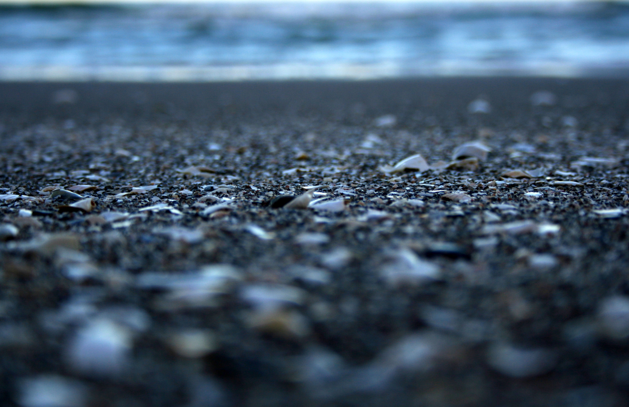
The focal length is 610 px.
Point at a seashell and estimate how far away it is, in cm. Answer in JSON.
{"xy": [520, 360], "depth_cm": 15.8}
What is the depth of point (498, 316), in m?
0.171
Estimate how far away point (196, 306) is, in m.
0.175
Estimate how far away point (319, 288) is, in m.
0.183
